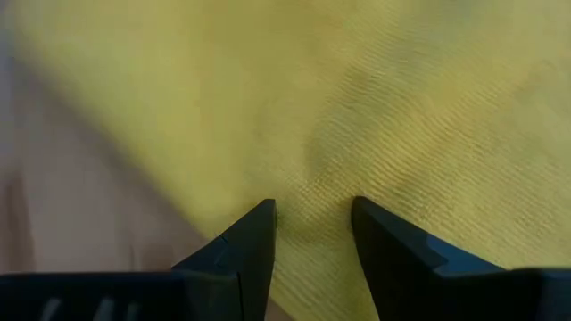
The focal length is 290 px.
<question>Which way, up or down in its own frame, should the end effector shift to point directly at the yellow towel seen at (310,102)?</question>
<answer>up</answer>
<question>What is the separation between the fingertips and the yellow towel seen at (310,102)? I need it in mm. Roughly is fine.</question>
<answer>42 mm</answer>
